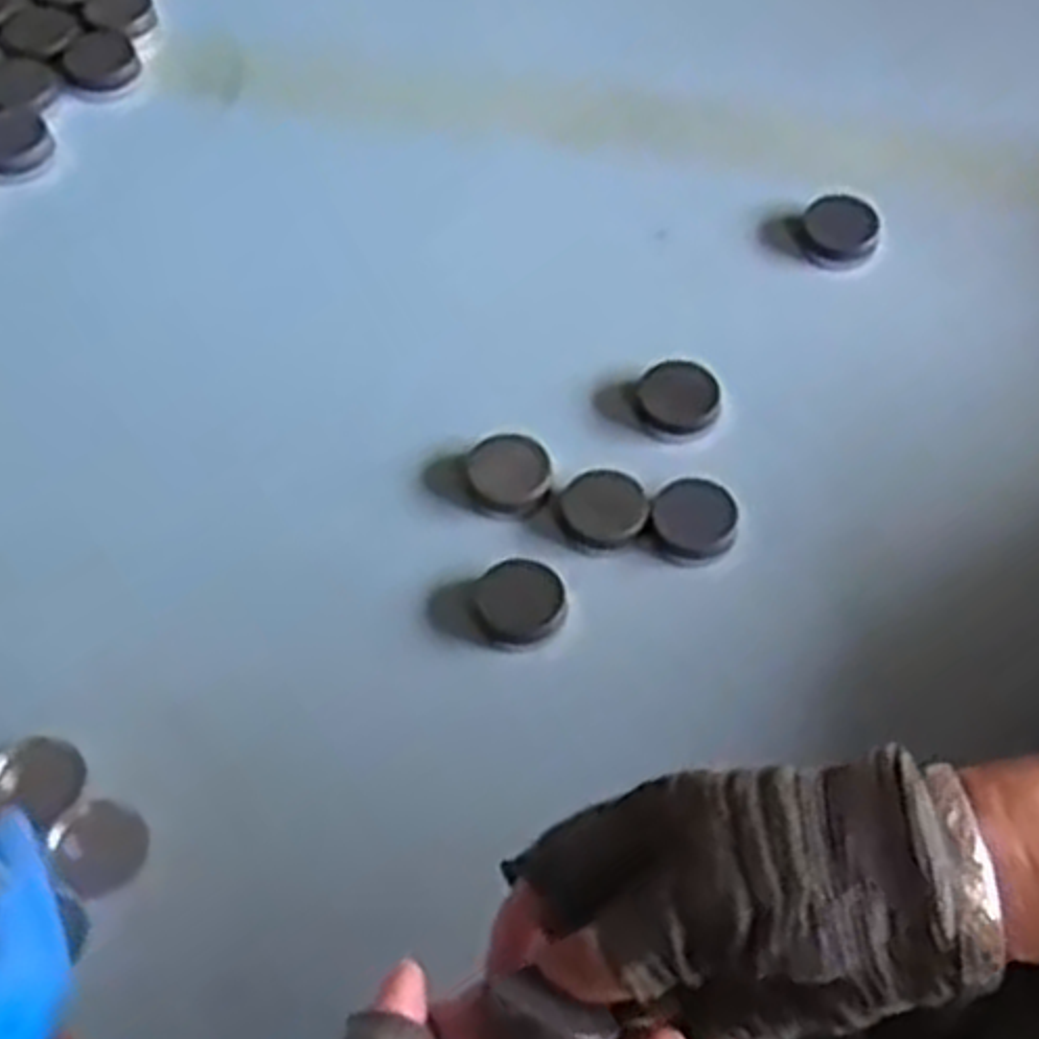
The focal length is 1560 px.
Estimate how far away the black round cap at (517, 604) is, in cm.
58.3
